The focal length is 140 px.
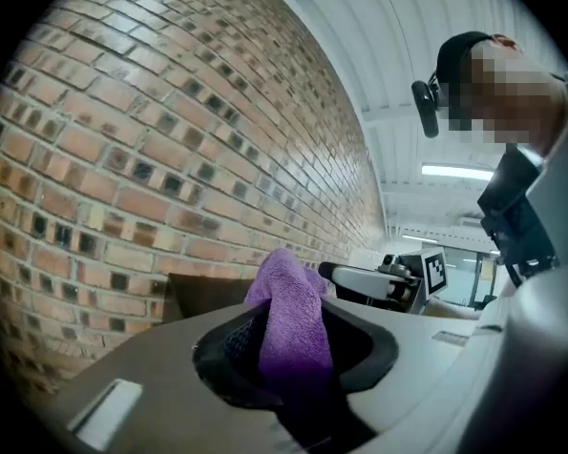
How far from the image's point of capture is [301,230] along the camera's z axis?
0.65 metres

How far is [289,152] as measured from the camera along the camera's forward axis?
1.698 ft

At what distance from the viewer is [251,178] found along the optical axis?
421 mm

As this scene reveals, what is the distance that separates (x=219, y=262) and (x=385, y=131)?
7.742 ft

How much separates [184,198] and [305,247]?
21.66 inches

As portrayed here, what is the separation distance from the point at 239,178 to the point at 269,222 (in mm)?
184

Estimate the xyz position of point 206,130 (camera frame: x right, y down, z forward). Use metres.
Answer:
(-0.198, -0.243, 0.297)

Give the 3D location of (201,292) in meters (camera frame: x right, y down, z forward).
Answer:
(-0.180, 0.144, 0.279)

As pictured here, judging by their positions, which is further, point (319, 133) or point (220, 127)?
point (319, 133)

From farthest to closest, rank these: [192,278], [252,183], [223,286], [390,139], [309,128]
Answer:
[390,139], [309,128], [252,183], [223,286], [192,278]

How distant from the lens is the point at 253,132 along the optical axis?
1.289ft

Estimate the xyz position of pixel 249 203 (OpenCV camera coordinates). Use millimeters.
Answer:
(-106, -72, 432)

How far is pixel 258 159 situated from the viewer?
0.43 meters

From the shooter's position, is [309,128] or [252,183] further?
[309,128]

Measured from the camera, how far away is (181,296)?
246 mm

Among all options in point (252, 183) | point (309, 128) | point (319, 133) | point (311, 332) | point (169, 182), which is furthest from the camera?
point (319, 133)

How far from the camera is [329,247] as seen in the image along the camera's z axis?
0.91 meters

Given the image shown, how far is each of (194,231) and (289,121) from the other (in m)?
0.52

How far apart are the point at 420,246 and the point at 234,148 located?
5197 mm

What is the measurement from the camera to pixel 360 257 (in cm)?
94.9

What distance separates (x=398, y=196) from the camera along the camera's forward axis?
2625 millimetres

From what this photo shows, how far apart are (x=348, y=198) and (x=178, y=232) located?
3.577 feet

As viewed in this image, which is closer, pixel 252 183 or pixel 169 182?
pixel 169 182
